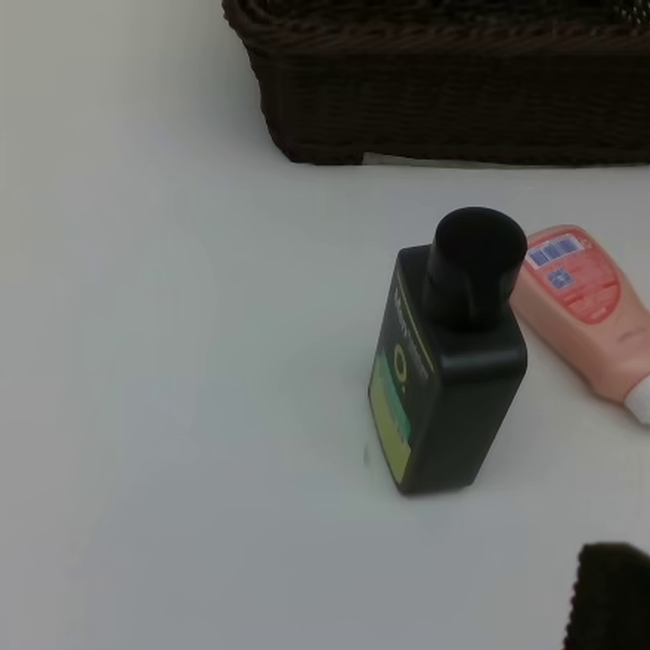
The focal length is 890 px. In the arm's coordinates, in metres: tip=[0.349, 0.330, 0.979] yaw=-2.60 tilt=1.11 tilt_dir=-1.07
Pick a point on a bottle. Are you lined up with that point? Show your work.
Bottle: at (449, 370)
Where the gripper would land if it went straight down: below the image
Gap right in the image ≈ 0.081 m
Gap up in the image ≈ 0.152 m
Image right, in the arm's axes = (cos(yaw), sin(yaw)) = (cos(-2.60), sin(-2.60)) = (-0.857, -0.516)
Image up, in the arm's axes = (-sin(yaw), cos(yaw)) = (0.516, -0.857)
Move = gap right × image right + gap up × image up = 0.081 × (-0.857, -0.516) + 0.152 × (0.516, -0.857) = (0.009, -0.172) m
Goal = tip + move = (0.349, 0.330) + (0.009, -0.172) = (0.358, 0.158) m
Length of the move = √(0.009² + (-0.172)²) = 0.172 m
Lined up (within 0.02 m)? 0.172 ≥ 0.02, so no
